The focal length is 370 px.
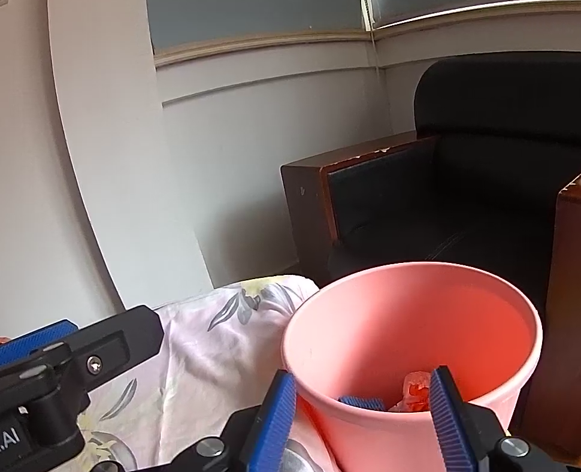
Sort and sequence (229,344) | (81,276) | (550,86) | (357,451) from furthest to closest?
1. (81,276)
2. (550,86)
3. (229,344)
4. (357,451)

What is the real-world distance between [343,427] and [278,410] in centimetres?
16.0

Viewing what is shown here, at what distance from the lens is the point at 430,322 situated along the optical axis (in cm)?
38.5

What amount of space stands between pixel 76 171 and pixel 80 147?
59 millimetres

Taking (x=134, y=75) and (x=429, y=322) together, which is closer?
(x=429, y=322)

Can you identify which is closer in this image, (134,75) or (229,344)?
(229,344)

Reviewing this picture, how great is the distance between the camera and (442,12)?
1.100 m

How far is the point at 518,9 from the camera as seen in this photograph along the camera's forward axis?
84.2 cm

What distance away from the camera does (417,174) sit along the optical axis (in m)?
1.037

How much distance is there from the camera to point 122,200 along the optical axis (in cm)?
90.7

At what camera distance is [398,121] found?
5.178 ft

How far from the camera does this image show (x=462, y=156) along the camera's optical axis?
3.264 feet

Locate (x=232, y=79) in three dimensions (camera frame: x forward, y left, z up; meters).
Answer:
(1.185, 0.215, 0.535)

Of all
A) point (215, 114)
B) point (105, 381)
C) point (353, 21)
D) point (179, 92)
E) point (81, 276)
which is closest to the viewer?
point (105, 381)

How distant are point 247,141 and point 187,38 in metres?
0.442

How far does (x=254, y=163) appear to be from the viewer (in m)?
1.331

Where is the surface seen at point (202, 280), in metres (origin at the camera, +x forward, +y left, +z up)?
(1.070, 0.262, -0.124)

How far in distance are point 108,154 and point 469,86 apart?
1044mm

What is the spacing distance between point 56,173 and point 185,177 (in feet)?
1.496

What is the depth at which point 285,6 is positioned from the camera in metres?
1.222

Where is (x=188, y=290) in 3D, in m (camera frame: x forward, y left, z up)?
(1.053, 0.302, -0.152)

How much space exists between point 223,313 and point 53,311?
0.825m

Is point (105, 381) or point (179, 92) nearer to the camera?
point (105, 381)
